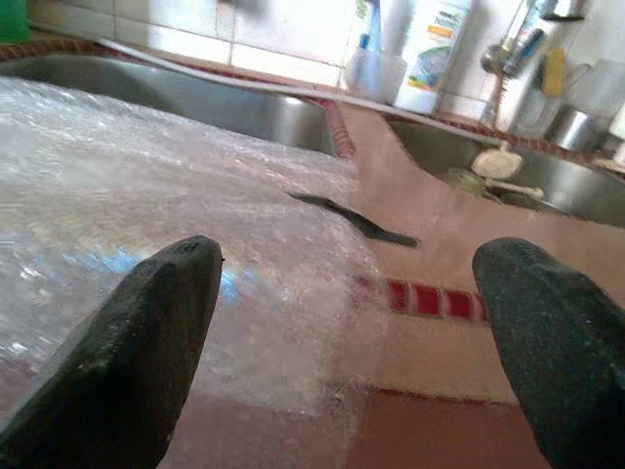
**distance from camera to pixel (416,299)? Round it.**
9in

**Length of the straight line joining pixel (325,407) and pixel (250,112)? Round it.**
21in

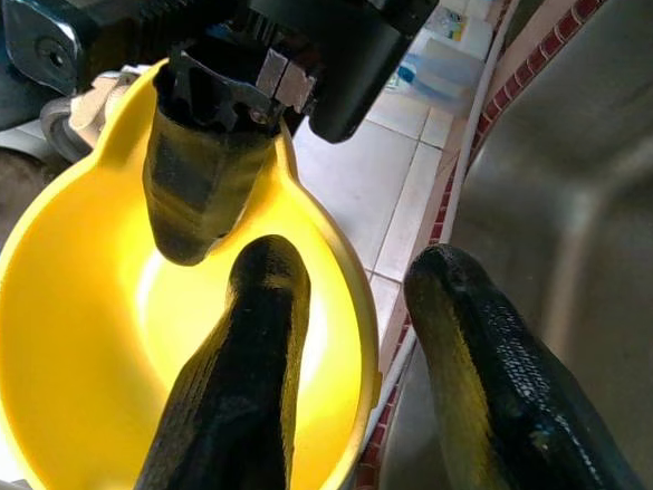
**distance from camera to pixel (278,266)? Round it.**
3in

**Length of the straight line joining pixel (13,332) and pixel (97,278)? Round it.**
1in

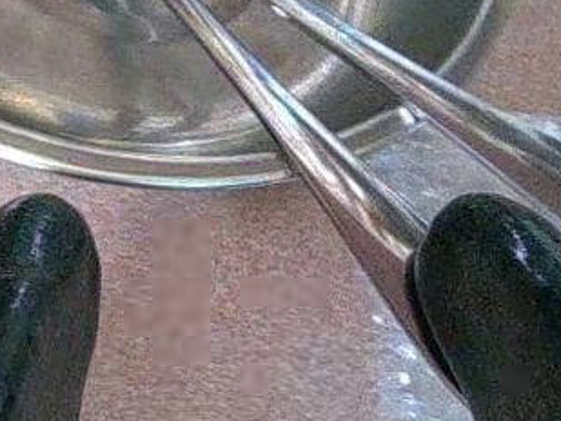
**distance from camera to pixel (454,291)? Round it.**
4in

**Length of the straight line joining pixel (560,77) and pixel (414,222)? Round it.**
4in

